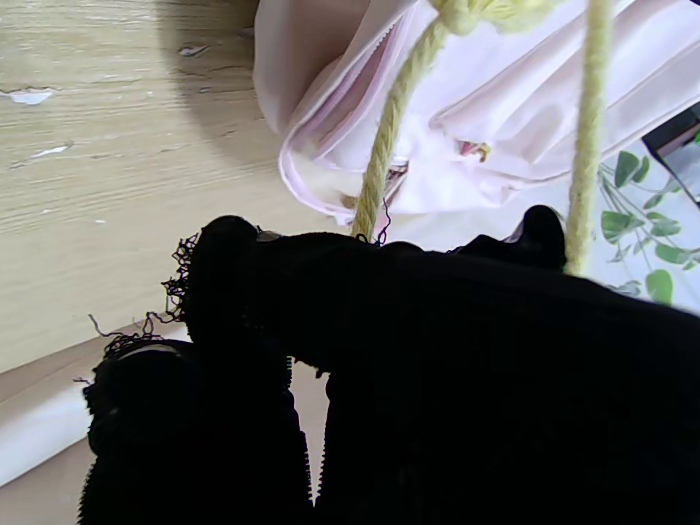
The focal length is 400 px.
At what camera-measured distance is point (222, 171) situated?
28.2 cm

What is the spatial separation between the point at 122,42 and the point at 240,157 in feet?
0.385

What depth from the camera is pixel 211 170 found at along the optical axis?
0.274 m

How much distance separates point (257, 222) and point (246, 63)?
0.190m

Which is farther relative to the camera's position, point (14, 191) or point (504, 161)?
point (504, 161)

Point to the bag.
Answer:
(503, 88)

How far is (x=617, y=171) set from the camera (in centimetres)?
98.3

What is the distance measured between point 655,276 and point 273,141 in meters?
0.996

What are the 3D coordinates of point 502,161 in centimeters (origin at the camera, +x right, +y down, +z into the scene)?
(13.9, -9.2, 36.6)

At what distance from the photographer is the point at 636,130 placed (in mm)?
376

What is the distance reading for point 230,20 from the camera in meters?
0.182

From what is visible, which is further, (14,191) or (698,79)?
(698,79)

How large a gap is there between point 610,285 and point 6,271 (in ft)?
3.239

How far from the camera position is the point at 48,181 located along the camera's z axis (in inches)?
8.26

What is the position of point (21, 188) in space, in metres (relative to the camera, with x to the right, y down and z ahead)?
(-0.172, -0.039, 0.205)

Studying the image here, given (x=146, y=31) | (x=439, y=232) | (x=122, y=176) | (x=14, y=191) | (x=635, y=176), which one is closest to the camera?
(x=146, y=31)

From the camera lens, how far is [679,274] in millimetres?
919

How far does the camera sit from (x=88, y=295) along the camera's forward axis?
0.343 meters
